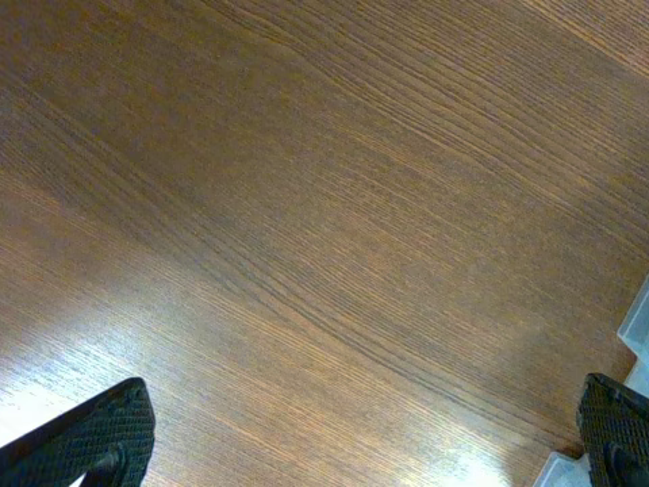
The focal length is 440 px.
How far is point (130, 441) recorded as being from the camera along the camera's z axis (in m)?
0.091

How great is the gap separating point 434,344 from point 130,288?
0.779 ft

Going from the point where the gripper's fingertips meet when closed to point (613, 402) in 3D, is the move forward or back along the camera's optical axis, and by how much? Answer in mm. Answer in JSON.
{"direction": "back", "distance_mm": 17}

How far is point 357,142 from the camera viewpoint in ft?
1.021

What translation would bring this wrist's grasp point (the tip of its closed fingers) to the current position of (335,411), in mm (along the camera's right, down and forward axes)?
(1, 98, 250)

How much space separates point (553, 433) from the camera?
0.321 meters

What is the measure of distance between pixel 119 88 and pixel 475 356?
1.073 ft

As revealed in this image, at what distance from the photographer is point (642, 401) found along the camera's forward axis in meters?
0.073

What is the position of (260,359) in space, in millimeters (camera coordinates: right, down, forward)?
(-49, 90, 347)

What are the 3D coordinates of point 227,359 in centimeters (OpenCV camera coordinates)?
(-7.4, 9.0, 35.1)

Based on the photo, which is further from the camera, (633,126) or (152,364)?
(152,364)

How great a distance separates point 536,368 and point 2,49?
1.500 feet

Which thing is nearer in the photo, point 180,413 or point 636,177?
point 636,177

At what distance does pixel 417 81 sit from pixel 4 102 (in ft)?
0.993

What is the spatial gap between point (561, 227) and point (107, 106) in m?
0.340

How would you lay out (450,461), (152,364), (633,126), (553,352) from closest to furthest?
(633,126)
(553,352)
(450,461)
(152,364)

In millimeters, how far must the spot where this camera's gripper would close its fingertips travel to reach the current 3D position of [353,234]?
231

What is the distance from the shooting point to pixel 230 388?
355 millimetres

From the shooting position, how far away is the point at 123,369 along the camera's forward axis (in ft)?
1.202

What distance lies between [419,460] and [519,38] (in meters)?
0.321

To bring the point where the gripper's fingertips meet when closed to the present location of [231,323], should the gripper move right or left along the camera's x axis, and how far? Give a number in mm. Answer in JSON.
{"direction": "left", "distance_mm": 79}

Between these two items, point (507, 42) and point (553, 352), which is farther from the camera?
point (553, 352)

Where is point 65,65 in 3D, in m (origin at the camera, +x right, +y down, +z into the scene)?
(-0.186, -0.129, 0.336)

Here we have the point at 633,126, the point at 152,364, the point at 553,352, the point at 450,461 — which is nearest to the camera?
the point at 633,126

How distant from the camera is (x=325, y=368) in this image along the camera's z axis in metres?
0.340

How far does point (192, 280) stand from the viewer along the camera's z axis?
0.346m

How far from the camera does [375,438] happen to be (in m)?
0.343
